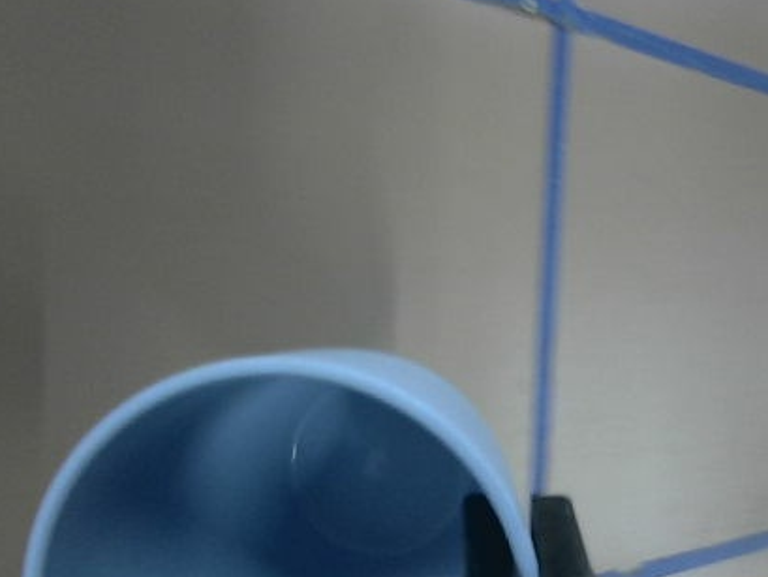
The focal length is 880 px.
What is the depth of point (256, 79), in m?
0.265
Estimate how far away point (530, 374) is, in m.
0.351
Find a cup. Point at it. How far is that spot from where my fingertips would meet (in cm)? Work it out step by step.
Where the fingertips would meet: at (519, 548), depth: about 15.9 cm
Cup: at (256, 493), depth: about 21.5 cm
Forward = object depth - fingertip depth = 21.5 - 15.9 = 5.6 cm
Right of the fingertips: about -6.1 cm
Down from the fingertips: about 0.0 cm
Distance = sqrt(forward^2 + right^2 + down^2) = sqrt(5.6^2 + (-6.1)^2 + 0.0^2) = 8.3 cm
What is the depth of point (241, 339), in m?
0.271
